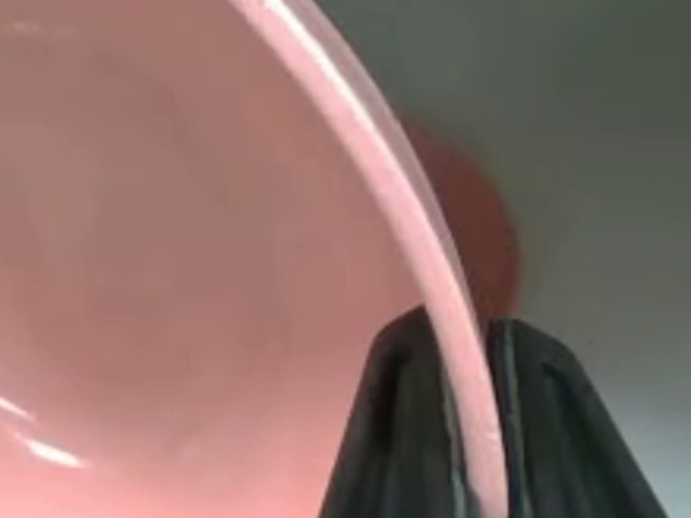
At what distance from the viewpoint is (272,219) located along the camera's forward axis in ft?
0.469

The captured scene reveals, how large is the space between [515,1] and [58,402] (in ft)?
1.481

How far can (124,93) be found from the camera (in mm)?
145

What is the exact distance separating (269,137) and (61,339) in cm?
5.5

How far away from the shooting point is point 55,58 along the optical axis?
5.79 inches

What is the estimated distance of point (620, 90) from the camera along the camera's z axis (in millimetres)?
518

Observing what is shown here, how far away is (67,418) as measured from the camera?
17.0cm

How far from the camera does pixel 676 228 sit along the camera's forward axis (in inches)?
17.42

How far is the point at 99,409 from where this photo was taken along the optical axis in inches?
6.63

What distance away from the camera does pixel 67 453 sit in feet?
0.560

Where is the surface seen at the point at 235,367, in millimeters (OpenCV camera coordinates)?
(-17, 17, 157)

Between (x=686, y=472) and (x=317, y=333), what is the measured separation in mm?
245

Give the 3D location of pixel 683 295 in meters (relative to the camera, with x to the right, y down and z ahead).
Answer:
(0.137, 0.016, 0.413)

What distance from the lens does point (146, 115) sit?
0.477 ft

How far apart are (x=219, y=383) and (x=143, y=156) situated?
3.6 cm

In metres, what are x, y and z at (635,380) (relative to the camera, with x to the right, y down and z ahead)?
(0.109, 0.046, 0.378)
